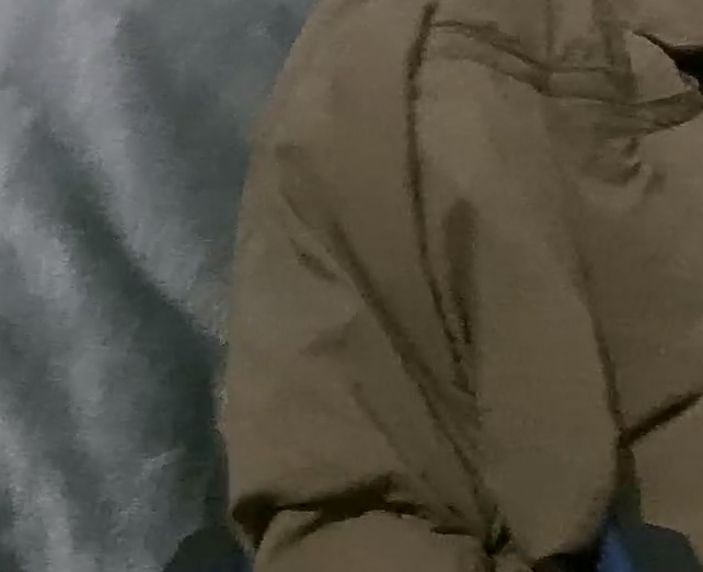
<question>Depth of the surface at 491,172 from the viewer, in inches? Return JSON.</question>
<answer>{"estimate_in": 5.0}</answer>
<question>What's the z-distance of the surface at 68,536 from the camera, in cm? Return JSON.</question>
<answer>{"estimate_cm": 13.1}</answer>
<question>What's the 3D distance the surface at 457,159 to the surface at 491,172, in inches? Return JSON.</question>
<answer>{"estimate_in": 0.3}</answer>
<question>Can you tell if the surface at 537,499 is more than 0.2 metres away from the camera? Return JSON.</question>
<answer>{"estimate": false}</answer>
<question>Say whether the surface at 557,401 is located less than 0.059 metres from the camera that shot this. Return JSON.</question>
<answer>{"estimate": false}</answer>
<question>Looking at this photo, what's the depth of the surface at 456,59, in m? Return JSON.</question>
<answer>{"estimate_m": 0.147}</answer>
